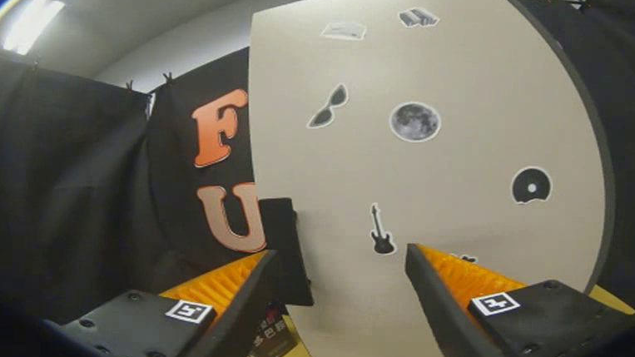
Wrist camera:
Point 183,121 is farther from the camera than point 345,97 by 81 centimeters.
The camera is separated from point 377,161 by 23 centimeters.
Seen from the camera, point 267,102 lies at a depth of 27 centimeters.
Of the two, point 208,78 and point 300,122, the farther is point 208,78.
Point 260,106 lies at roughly 27 centimeters from the camera.
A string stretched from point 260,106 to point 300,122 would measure 5 centimeters.
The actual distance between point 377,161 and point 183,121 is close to 107 centimeters.
